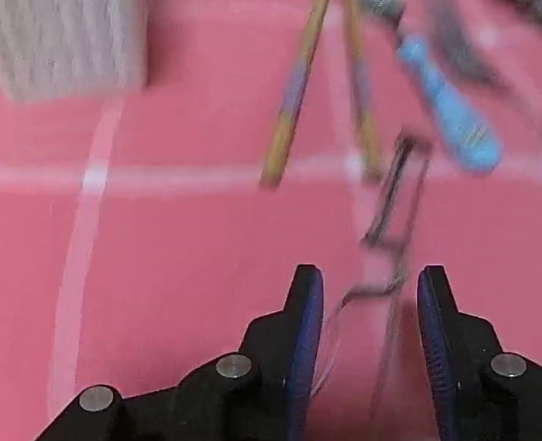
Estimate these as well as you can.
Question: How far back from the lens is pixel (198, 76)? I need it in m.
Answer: Approximately 0.199 meters

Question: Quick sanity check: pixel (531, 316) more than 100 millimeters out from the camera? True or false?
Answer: True

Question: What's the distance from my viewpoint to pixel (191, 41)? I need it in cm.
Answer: Approximately 21.1 centimeters

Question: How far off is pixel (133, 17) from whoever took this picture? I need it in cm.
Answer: Approximately 15.7 centimeters

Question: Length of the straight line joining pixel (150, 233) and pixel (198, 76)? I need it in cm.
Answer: Approximately 8.1 centimeters

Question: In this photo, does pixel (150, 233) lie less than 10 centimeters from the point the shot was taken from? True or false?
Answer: False

